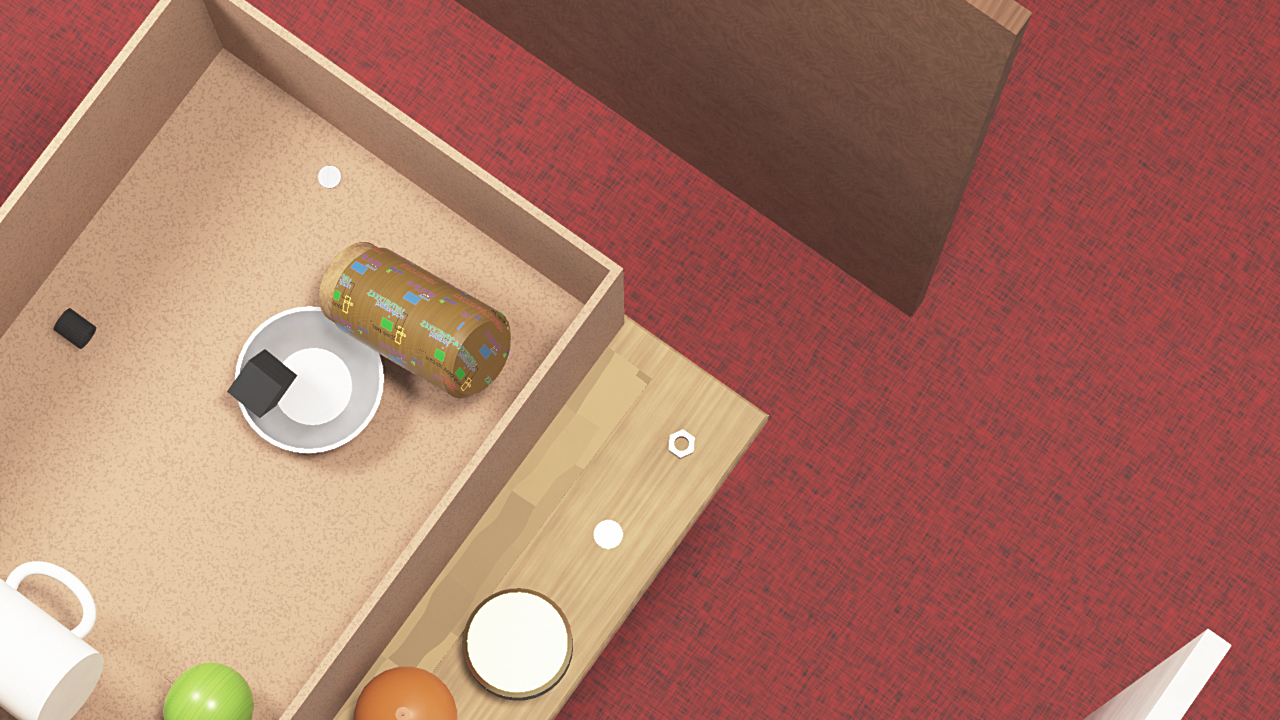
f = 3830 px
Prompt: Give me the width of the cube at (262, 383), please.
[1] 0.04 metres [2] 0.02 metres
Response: 1

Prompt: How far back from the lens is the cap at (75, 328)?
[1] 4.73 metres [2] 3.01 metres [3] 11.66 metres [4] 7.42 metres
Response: 2

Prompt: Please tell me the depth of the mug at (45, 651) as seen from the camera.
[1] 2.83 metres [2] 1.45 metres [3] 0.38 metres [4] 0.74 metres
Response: 1

